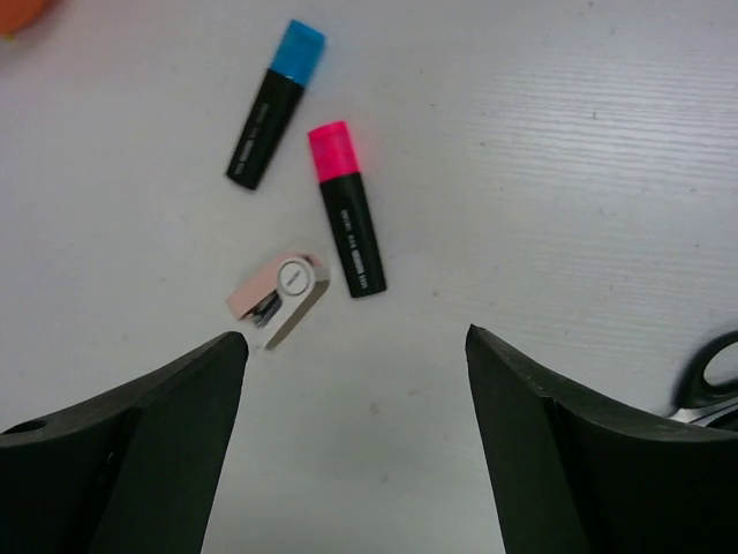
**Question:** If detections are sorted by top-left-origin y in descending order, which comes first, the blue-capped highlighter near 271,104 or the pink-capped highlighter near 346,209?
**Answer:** the pink-capped highlighter

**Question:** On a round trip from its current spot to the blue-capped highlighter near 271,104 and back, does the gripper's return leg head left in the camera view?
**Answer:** no

